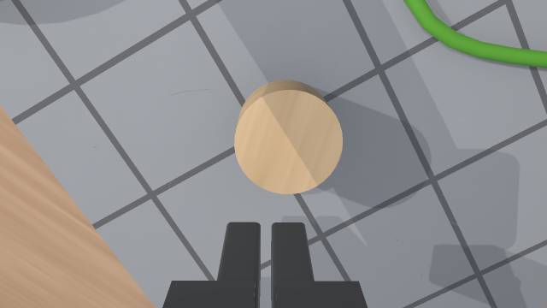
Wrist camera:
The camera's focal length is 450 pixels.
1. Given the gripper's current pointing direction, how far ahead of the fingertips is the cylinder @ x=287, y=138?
approximately 1.0 in
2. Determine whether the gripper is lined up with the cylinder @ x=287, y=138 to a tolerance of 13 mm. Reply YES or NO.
NO
